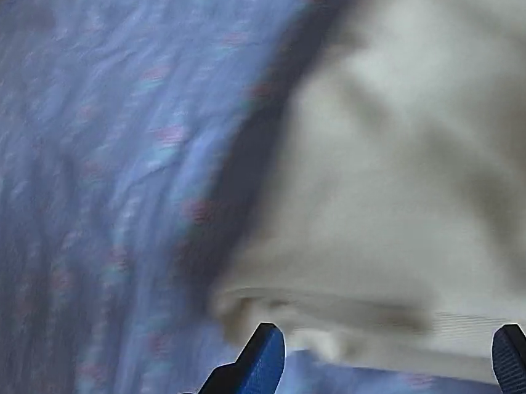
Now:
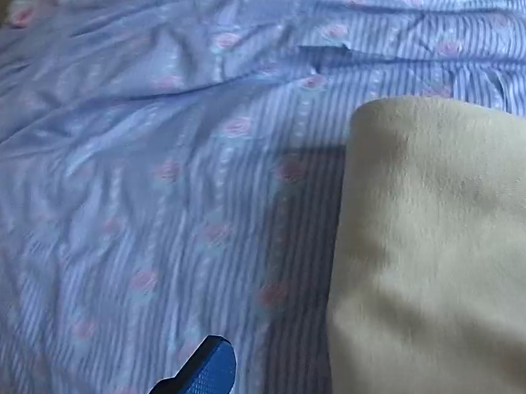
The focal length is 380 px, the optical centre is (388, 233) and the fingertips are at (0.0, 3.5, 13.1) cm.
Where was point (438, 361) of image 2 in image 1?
[393, 156]
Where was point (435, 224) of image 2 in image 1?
[426, 27]
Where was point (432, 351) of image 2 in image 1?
[389, 145]
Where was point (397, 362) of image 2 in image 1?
[343, 146]
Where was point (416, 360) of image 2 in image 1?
[367, 149]
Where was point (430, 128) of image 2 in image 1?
out of view
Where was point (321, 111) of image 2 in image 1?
out of view
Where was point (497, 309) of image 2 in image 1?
[477, 131]
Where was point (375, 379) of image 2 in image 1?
[308, 153]
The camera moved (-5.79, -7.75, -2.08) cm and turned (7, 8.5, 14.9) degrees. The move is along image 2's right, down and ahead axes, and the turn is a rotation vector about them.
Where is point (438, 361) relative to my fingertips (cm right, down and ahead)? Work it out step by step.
In image 1: (393, 156)
Lens distortion: small
Without the rotation = (393, 156) rotated by (-7, -8.5, -14.9) degrees = (323, 211)
Parallax in y = 211 − 361 = -150 px
Pixels from centre = 211 − 233 = -22 px
Depth = (focal length × move down − pixels from centre × move ahead) / parallax = (380 × (-7.75) − (-22) × (-2.08)) / (-150) = (-2945 − 45.76) / (-150) = -2990.76 / (-150) = 19.9 cm
Right of the camera ≈ 2.8 cm
Down from the camera ≈ 7.0 cm
From the fingertips = (right, down, depth) − fingertips = (2.8, 7.0, 19.9) − (0.0, 3.5, 13.1) = (2.8, 3.5, 6.8) cm
Between the fingers? no
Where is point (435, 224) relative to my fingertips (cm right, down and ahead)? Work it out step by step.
In image 1: (426, 27)
Lens distortion: too large to triangulate
Depth ≈ 21.0 cm
Right of the camera = (x − centre x) × depth / focal length = (435 − 388) × 21.0 / 380 = 2.6 cm
Down from the camera = (y − centre y) × depth / focal length = (224 − 233) × 21.0 / 380 = -0.5 cm
From the fingertips = (right, down, depth) − fingertips = (2.6, -0.5, 21.0) − (0.0, 3.5, 13.1) = (2.6, -4.0, 7.9) cm
Between the fingers? no
